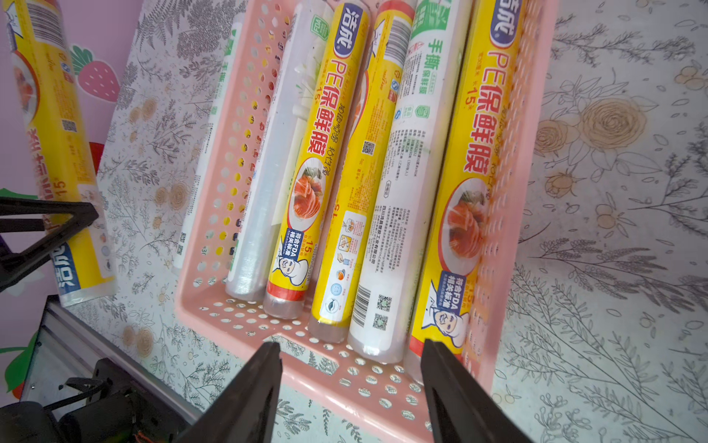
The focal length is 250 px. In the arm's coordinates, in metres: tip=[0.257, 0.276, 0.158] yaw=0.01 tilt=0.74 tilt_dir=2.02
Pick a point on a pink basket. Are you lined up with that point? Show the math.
Pink basket: at (367, 391)
Spot straight below the gripper: (401, 315)
Gap right in the image ~ -0.022 m
Gap up in the image ~ -0.046 m
Image right, in the arm's axes = (cos(yaw), sin(yaw)) = (cos(0.01), sin(0.01)) = (1.000, 0.010)
Image up, in the arm's axes = (-sin(yaw), cos(yaw)) = (-0.010, 1.000)
Move = gap right * image right + gap up * image up = -0.022 * (1.000, 0.010) + (-0.046) * (-0.010, 1.000) = (-0.022, -0.046) m
New position = tip + move = (0.257, 0.276) + (-0.022, -0.046) = (0.235, 0.230) m
Length of the move = sqrt((-0.022)**2 + (-0.046)**2) = 0.051 m
Lined up (within 0.02 m)? 0.051 >= 0.02, so no
